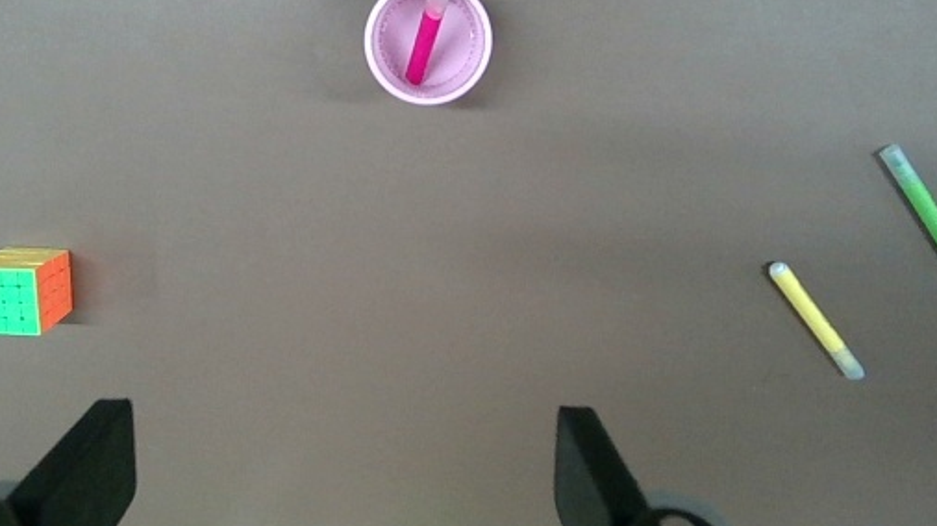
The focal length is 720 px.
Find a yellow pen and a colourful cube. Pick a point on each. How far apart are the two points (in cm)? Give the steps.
Yellow pen: at (813, 319), depth ≈ 62.4 cm
Colourful cube: at (17, 291), depth ≈ 60.4 cm
Offset across the image ≈ 68.7 cm
Depth offset = 62.4 - 60.4 = 2.0 cm
Total distance = √(offset across the image² + depth offset²) = √(68.7² + 2.0²) = 68.7 cm
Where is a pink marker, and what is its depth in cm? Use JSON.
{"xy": [424, 41], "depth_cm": 54.2}
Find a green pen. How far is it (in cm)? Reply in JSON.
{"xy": [924, 206], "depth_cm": 60.1}
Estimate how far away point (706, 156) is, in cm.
60.9
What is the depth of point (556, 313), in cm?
64.3
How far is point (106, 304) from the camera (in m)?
0.663
